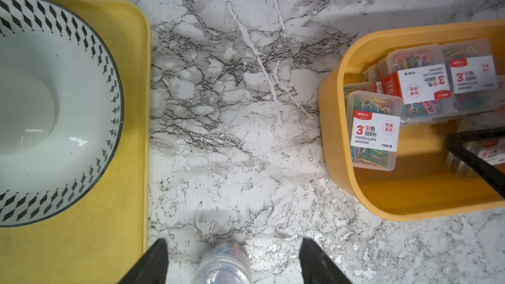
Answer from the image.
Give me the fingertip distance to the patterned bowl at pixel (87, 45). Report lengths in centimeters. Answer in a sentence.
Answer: The patterned bowl at pixel (87, 45) sits 22.5 cm from the gripper's fingertips.
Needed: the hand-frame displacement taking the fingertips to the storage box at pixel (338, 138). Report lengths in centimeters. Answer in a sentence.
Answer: In the tool frame, the storage box at pixel (338, 138) is offset from the fingertips by 10.1 cm to the right, 0.0 cm up and 10.4 cm forward.
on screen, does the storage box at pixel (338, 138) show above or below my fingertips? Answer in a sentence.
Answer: In the picture, the storage box at pixel (338, 138) is above the fingertips.
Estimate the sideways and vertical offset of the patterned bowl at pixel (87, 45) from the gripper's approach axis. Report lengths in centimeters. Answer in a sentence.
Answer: It's 14.5 cm to the left and 7.2 cm up in the gripper's frame.
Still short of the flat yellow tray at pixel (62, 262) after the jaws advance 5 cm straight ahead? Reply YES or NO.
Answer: YES
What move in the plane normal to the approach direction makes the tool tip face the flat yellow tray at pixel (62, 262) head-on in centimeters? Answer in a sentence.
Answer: Centering the claw on the flat yellow tray at pixel (62, 262) means moving it 18.3 cm to the left and 12.5 cm down.
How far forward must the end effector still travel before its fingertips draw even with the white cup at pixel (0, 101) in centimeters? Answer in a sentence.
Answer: The remaining forward travel before the fingers are even with the white cup at pixel (0, 101) is 8.9 cm.
